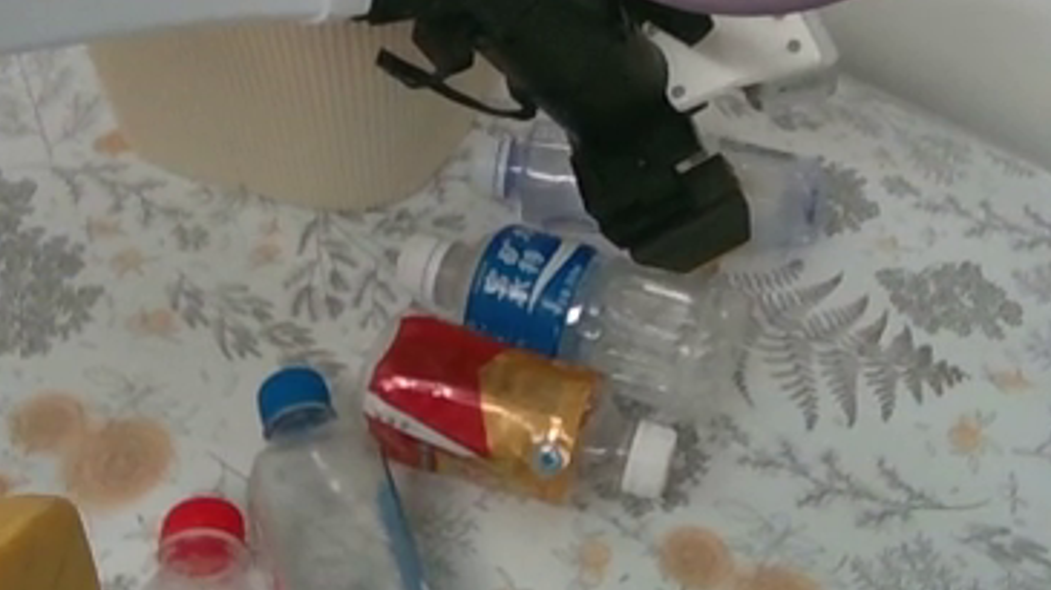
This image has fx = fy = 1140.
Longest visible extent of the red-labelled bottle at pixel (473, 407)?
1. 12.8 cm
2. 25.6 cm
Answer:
1.
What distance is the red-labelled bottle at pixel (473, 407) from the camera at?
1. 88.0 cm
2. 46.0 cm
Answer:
2.
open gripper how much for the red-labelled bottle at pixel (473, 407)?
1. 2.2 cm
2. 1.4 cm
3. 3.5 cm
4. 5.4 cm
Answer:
4.
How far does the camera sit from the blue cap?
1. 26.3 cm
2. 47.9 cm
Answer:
2.
